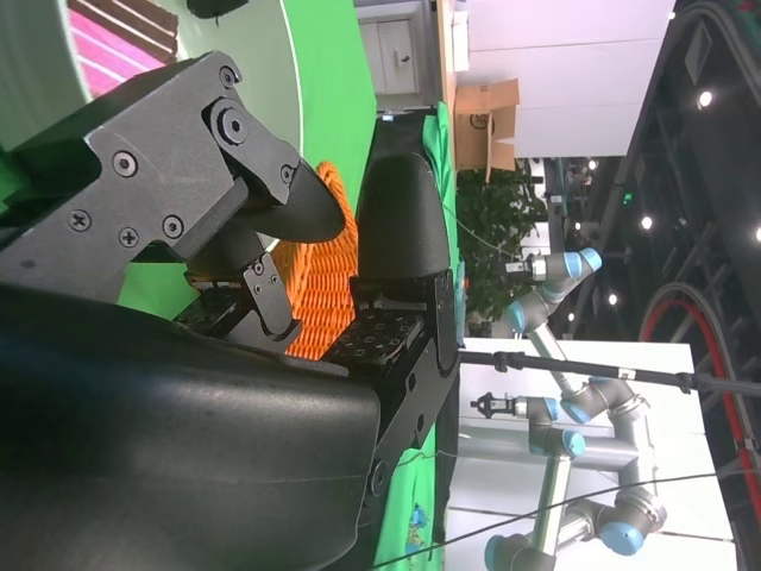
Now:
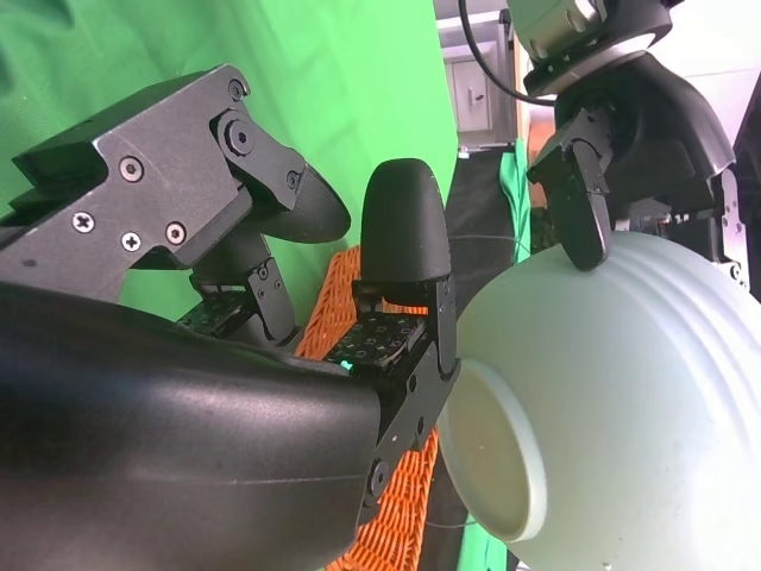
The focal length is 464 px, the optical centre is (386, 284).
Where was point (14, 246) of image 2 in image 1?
on the gripper
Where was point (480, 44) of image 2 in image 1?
[404, 4]
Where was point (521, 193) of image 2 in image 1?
[443, 155]
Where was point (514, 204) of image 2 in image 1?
[436, 165]
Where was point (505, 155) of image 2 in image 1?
[428, 117]
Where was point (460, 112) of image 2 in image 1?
[387, 74]
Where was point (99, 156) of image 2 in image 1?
on the gripper
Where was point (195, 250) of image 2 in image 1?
on the gripper
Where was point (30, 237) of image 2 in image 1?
on the gripper
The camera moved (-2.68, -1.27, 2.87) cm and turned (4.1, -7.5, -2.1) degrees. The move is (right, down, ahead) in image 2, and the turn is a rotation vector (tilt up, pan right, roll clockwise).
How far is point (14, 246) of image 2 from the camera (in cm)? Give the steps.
In image 1: it moves with the camera, so can't triangulate
Estimated depth ~ 7.1 cm
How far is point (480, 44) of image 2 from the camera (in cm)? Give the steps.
In image 1: (404, 4)
Lens distortion: small
Corrected for the turn = (404, 4) rotated by (-4.1, 7.5, 2.1) degrees = (473, 46)
Disparity in x = 473 - 480 = -7 px, too small to triangulate
Estimated depth ~ 198.0 cm
